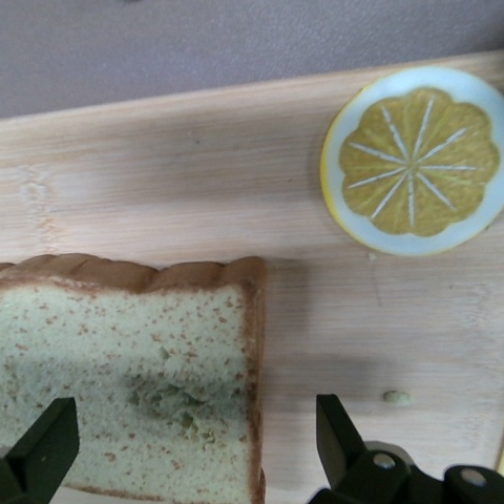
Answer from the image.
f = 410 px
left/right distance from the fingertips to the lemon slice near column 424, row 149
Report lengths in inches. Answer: 2.8 in to the right.
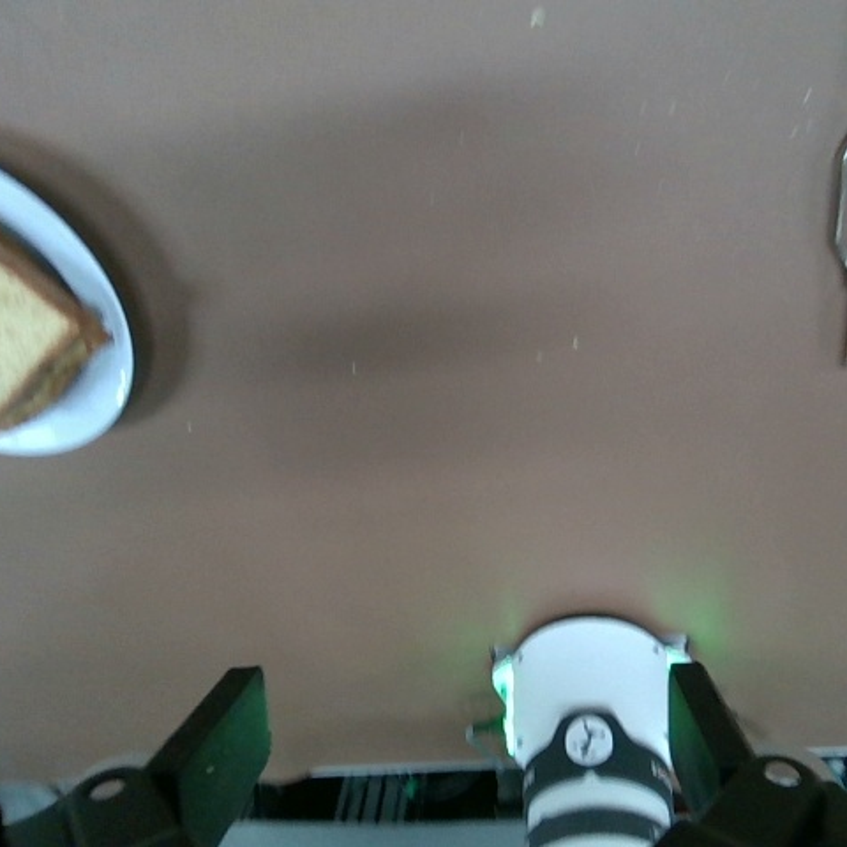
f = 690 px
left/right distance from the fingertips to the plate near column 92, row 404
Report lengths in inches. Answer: 11.1 in to the left.
